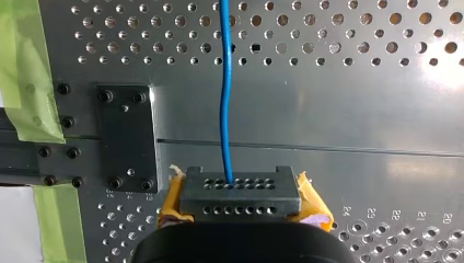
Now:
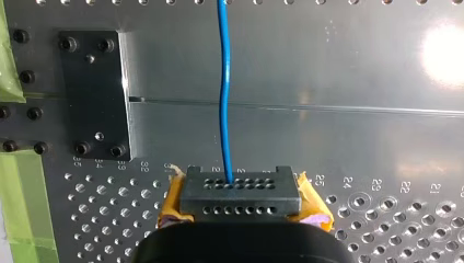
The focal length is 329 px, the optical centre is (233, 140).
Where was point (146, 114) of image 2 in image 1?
[171, 153]
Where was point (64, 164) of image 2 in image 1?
[98, 196]
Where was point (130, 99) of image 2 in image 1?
[159, 140]
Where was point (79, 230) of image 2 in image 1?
[109, 253]
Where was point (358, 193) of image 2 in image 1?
[356, 220]
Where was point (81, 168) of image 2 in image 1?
[113, 199]
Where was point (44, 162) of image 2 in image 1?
[80, 194]
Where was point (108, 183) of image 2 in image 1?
[137, 212]
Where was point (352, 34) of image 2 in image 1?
[347, 89]
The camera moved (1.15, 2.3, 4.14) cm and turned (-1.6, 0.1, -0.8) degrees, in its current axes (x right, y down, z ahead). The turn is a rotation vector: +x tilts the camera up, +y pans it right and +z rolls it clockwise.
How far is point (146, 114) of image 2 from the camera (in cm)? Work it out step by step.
Match in image 1: (171, 153)
Lens distortion: small
Corrected for the turn = (171, 153) rotated by (1.6, -0.1, 0.8) degrees = (170, 143)
Disparity in y = 143 - 114 = 29 px
Pixels from centre = 143 - 140 = 3 px
Depth = (focal length * move down - pixels from centre * move ahead) / disparity = (329 * 2.3 - 3 * 4.14) / 29 = (756.7 - 12.42) / 29 = 744.28 / 29 = 25.7 cm
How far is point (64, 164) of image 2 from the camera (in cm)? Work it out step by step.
Match in image 1: (98, 196)
Lens distortion: small
Corrected for the turn = (98, 196) rotated by (1.6, -0.1, 0.8) degrees = (97, 185)
Disparity in x = 97 - 64 = 33 px
Pixels from centre = 97 - 233 = -136 px
Depth = (focal length * move right - pixels from centre * move ahead) / disparity = (329 * 1.15 - (-136) * 4.14) / 33 = (378.35 - (-563.04)) / 33 = 941.39 / 33 = 28.5 cm
